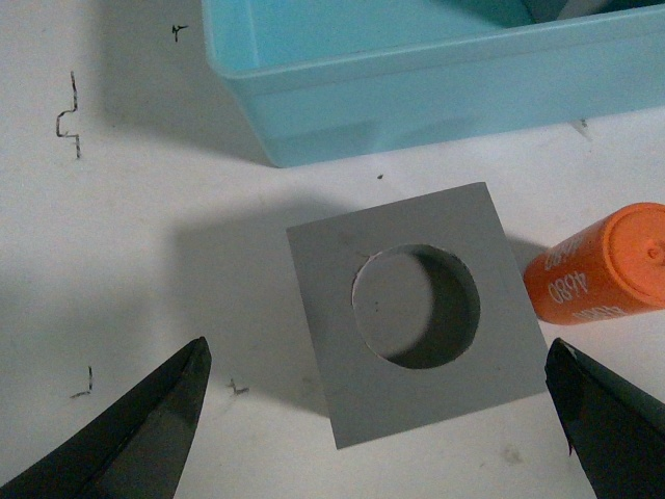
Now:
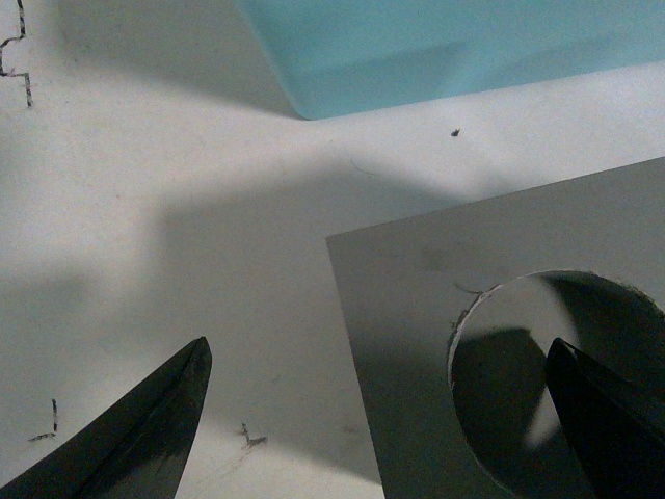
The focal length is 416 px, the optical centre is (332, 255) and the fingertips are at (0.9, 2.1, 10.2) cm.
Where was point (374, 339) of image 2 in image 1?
[312, 284]
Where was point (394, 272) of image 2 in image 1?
[324, 247]
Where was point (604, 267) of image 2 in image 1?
[435, 242]
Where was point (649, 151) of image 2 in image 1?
[502, 182]
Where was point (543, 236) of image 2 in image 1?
[404, 226]
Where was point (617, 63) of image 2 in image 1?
[490, 131]
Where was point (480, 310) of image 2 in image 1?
[371, 267]
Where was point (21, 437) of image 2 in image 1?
[64, 394]
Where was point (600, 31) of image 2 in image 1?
[462, 114]
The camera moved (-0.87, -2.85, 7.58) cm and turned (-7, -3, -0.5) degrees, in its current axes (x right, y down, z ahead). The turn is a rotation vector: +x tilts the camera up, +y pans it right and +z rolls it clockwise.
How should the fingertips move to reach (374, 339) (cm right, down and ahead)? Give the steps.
Same point in image 1: (312, 284)
Lens distortion: small
Without the rotation = (312, 284) rotated by (7, 3, 0.5) degrees = (334, 233)
Parallax in y = 233 - 339 = -106 px
Pixels from centre = 233 - 255 = -22 px
Depth = (focal length * move down - pixels from centre * move ahead) / parallax = (416 * (-2.85) - (-22) * 7.58) / (-106) = (-1185.6 - (-166.76)) / (-106) = -1018.84 / (-106) = 9.6 cm
Right of the camera = (x - centre x) * depth / focal length = (374 - 332) * 9.6 / 416 = 1.0 cm
Down from the camera = (y - centre y) * depth / focal length = (339 - 255) * 9.6 / 416 = 1.9 cm
Offset = (right, down, depth) - fingertips = (1.0, 1.9, 9.6) - (0.9, 2.1, 10.2) = (0.1, -0.2, -0.6) cm
Would closing now pinch that exact spot? yes
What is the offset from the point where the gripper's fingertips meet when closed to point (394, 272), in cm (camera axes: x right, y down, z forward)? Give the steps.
Same point in image 1: (324, 247)
Lens distortion: small
Without the rotation = (324, 247) rotated by (7, 3, 0.5) degrees = (346, 196)
Parallax in y = 196 - 272 = -76 px
Pixels from centre = 196 - 255 = -59 px
Depth = (focal length * move down - pixels from centre * move ahead) / parallax = (416 * (-2.85) - (-59) * 7.58) / (-76) = (-1185.6 - (-447.22)) / (-76) = -738.38 / (-76) = 9.7 cm
Right of the camera = (x - centre x) * depth / focal length = (394 - 332) * 9.7 / 416 = 1.4 cm
Down from the camera = (y - centre y) * depth / focal length = (272 - 255) * 9.7 / 416 = 0.4 cm
Offset = (right, down, depth) - fingertips = (1.4, 0.4, 9.7) - (0.9, 2.1, 10.2) = (0.5, -1.7, -0.5) cm
Would closing now pinch that exact spot? maybe
